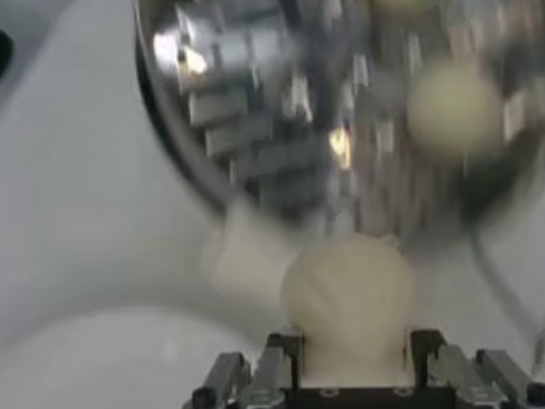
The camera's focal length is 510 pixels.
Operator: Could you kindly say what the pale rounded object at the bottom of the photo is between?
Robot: The gripper's fingers.
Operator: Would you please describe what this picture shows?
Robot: A blurry close-up shows a gripper at the bottom with a pale rounded object between its fingers, near a shiny round metal container on a whitish surface.
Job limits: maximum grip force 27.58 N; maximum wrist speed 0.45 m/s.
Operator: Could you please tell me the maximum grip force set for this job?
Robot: 27.58 N
Operator: Between the spot at 324,200 and the spot at 61,197, which is further from where the shot was taken? Reply in plain English.
Robot: Measured from the camera, the farther of the spot at 61,197 and the spot at 324,200 is the spot at 61,197.
Operator: The spot at 511,244 or the spot at 332,151: which one is farther away from the camera? Reply in plain English.
Robot: Given the spot at 511,244 and the spot at 332,151, the farther one from the lens is the spot at 511,244.
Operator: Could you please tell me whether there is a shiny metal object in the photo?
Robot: Yes, there is.
Operator: Going by depth from the camera, is the spot at 34,264 the nearer one relative to the spot at 271,115? (yes/no)
Robot: no
Operator: Find out if the point at 219,115 is farther than 60 centimeters from the camera
(yes/no)
Robot: no
